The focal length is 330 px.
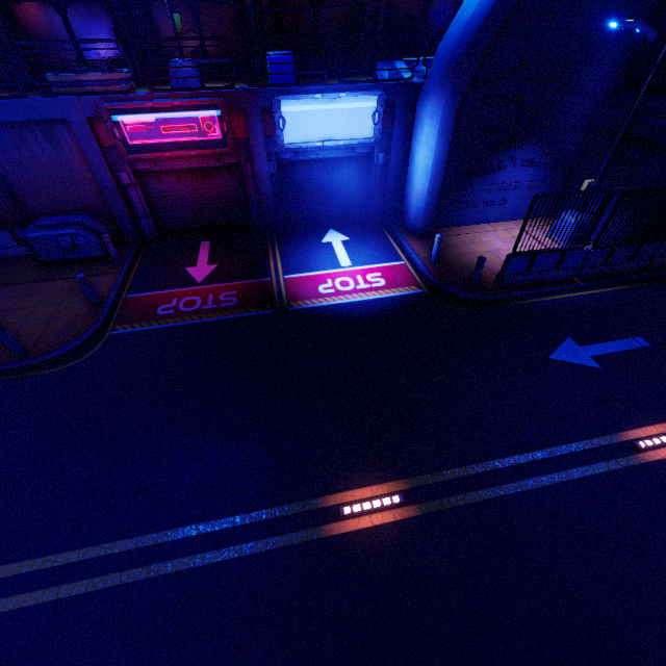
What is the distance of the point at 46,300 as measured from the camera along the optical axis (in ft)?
34.0

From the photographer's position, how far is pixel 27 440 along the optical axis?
7129 millimetres

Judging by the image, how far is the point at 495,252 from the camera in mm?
12133

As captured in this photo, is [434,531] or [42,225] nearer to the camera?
[434,531]

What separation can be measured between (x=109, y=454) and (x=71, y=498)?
0.93 m

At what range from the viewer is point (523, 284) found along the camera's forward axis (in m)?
10.7

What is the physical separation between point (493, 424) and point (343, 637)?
4.82 meters

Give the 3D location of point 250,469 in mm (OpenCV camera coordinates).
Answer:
(-1643, 2718, 6613)

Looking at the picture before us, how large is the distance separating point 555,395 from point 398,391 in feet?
12.0

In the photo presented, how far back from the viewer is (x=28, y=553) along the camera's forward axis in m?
5.62

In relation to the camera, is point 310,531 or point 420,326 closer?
point 310,531

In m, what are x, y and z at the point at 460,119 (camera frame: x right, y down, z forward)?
(4.17, -6.99, 10.89)

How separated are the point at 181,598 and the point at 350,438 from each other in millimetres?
3811

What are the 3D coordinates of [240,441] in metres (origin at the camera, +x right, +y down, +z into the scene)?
(-1.95, 2.30, 7.05)

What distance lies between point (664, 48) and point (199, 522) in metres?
15.9

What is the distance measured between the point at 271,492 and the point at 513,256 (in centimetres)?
927

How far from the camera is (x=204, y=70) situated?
48.1ft

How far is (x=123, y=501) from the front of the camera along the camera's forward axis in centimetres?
621

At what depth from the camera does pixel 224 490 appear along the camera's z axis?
20.8 ft

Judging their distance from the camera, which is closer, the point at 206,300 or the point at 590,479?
the point at 590,479

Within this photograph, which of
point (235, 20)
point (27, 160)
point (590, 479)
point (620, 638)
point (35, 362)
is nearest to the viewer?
point (620, 638)

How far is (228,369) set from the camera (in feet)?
27.9

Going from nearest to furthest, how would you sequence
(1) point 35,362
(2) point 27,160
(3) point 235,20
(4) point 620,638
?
1. (4) point 620,638
2. (1) point 35,362
3. (2) point 27,160
4. (3) point 235,20
